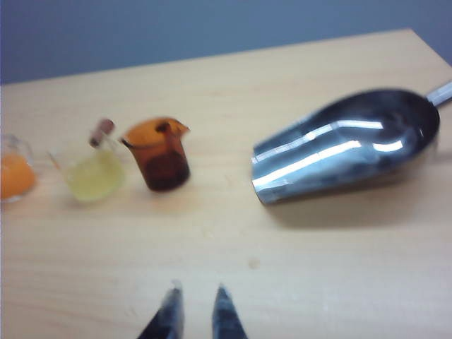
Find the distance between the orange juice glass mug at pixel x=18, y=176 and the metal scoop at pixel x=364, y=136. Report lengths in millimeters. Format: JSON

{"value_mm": 375}

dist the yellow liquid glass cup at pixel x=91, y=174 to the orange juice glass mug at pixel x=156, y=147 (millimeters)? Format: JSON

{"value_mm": 86}

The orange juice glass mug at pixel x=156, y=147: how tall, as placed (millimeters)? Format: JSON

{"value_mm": 58}

